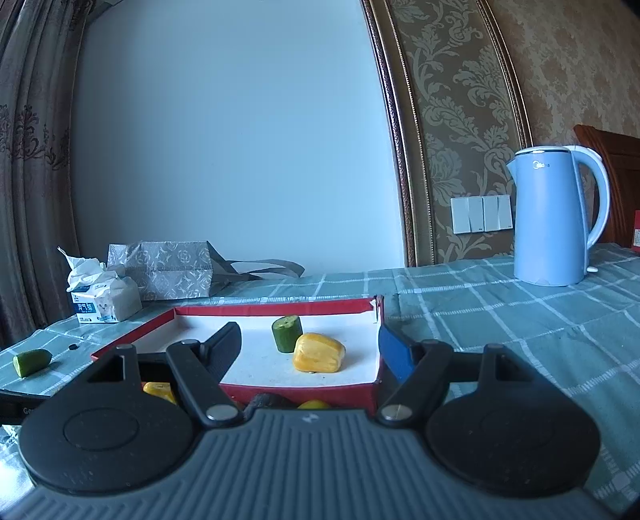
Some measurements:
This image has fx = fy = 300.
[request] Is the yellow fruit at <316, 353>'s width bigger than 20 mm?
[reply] Yes
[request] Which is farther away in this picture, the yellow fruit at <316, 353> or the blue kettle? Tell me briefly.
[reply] The blue kettle, by depth.
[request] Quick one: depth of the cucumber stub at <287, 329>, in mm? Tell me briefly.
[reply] Roughly 318 mm from the viewpoint.
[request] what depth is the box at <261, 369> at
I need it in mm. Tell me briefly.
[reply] Somewhere near 292 mm.
